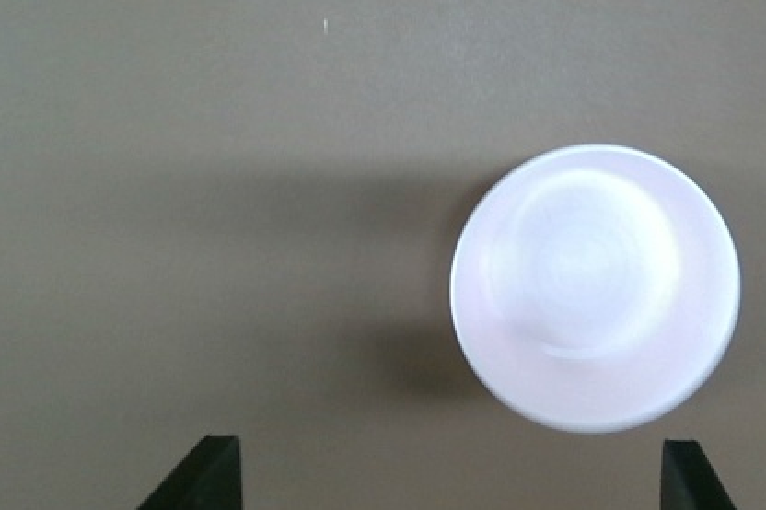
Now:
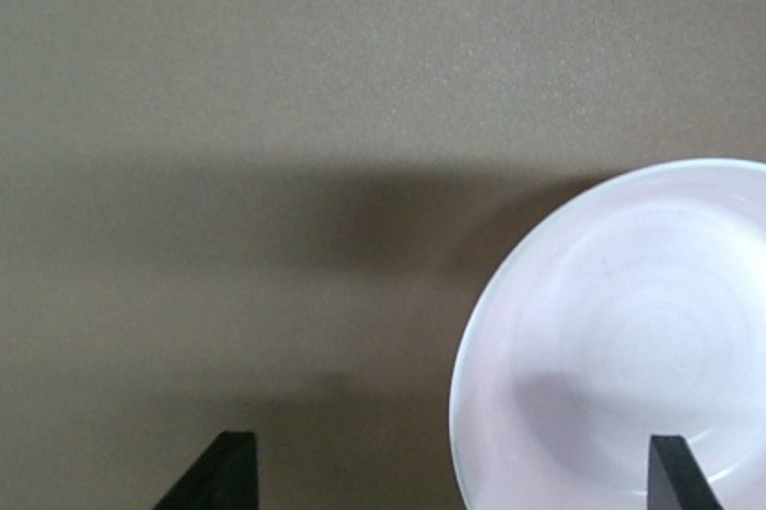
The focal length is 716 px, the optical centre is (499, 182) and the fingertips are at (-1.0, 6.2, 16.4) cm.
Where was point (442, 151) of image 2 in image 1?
[444, 144]
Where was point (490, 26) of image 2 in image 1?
[473, 65]
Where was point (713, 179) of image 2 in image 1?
[603, 157]
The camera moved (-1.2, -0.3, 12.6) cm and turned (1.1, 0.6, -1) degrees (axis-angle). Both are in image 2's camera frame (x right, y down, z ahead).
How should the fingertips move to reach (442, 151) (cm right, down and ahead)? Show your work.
Match in image 1: (444, 144)
Lens distortion: small
Corrected for the turn = (444, 144) rotated by (-1.1, -0.6, 1) degrees = (437, 157)
Parallax in y = 157 - 151 = 6 px, too small to triangulate
Depth by eye ~ 20.2 cm
Right of the camera = (x - centre x) * depth / focal length = (442 - 499) * 20.2 / 716 = -1.6 cm
Down from the camera = (y - centre y) * depth / focal length = (151 - 182) * 20.2 / 716 = -0.9 cm
Offset = (right, down, depth) - fingertips = (-1.6, -0.9, 20.2) - (-1.0, 6.2, 16.4) = (-0.6, -7.1, 3.8) cm
Is that point where the fingertips would close? no
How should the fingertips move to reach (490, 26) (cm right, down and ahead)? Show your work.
Match in image 1: (473, 65)
Lens distortion: small
Corrected for the turn = (473, 65) rotated by (-1.1, -0.6, 1) degrees = (467, 79)
Parallax in y = 79 - 26 = 53 px
Pixels from centre = 79 - 182 = -103 px
Depth = (focal length * move down - pixels from centre * move ahead) / parallax = (716 * (-0.3) - (-103) * 12.6) / 53 = (-214.8 - (-1297.8)) / 53 = 1083 / 53 = 20.4 cm
Right of the camera = (x - centre x) * depth / focal length = (490 - 499) * 20.4 / 716 = -0.3 cm
Down from the camera = (y - centre y) * depth / focal length = (26 - 182) * 20.4 / 716 = -4.4 cm
Offset = (right, down, depth) - fingertips = (-0.3, -4.4, 20.4) - (-1.0, 6.2, 16.4) = (0.7, -10.6, 4.0) cm
Is that point where the fingertips would close? no
